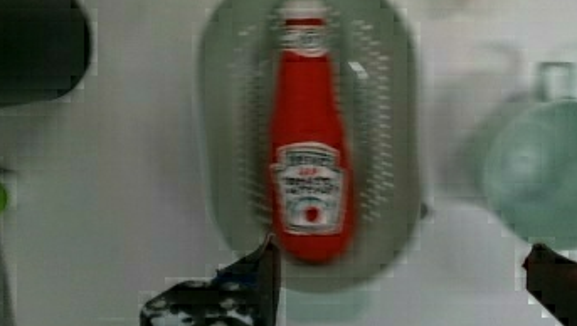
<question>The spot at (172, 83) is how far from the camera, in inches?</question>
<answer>Somewhere near 18 inches.</answer>
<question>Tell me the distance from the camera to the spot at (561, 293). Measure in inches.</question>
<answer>About 6 inches from the camera.</answer>
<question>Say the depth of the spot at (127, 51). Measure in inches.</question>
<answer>The depth is 18 inches.</answer>
